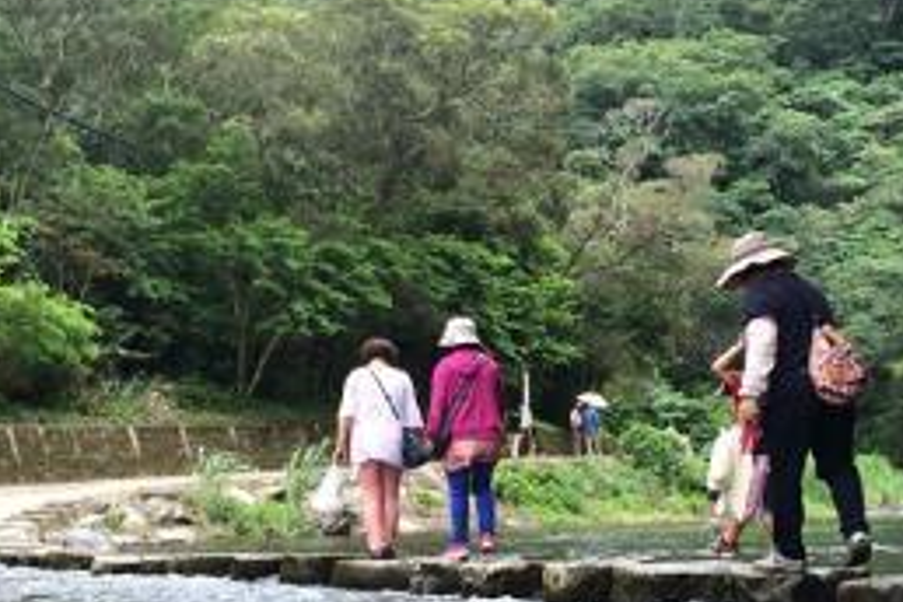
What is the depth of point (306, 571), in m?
9.133
